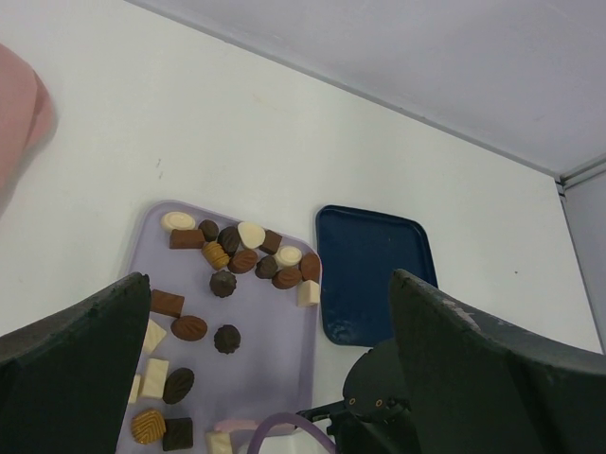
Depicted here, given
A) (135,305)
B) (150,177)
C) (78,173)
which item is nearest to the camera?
(135,305)

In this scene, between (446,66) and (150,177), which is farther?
(446,66)

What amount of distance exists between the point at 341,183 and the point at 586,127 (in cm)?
52.7

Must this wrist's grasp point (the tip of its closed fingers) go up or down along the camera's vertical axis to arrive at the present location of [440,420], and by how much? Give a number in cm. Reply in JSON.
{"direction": "down", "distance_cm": 3.0}

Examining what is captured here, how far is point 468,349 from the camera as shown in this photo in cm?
9.0

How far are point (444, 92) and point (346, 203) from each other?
0.996 ft

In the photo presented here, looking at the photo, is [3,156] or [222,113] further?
[222,113]

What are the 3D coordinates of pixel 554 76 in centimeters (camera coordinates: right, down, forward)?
(40.7, -24.6, 69.1)

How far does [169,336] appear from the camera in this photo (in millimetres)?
403

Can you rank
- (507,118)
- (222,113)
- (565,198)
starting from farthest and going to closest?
(565,198), (507,118), (222,113)

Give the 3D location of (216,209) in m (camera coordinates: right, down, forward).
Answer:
(-0.104, -0.021, 0.485)

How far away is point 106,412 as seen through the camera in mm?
105

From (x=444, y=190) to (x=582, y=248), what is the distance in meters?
0.389

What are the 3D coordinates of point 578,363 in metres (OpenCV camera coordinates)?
(0.045, 0.022, 0.070)

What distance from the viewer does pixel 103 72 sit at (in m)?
0.486

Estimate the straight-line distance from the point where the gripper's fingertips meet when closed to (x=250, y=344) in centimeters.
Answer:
31.4

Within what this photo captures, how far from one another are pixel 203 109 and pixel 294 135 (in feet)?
0.440

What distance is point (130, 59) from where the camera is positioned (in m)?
0.512

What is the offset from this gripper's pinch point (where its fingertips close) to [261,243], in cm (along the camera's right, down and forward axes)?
(-3.6, 0.0, 32.5)

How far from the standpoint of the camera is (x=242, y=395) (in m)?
0.414

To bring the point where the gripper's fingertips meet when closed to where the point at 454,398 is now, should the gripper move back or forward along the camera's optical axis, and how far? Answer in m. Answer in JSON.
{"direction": "back", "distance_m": 0.051}

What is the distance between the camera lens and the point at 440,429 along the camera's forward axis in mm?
106

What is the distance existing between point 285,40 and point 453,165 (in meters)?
0.359

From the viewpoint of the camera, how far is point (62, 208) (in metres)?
0.401

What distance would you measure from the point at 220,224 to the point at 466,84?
19.60 inches

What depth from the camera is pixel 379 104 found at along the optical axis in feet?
2.352
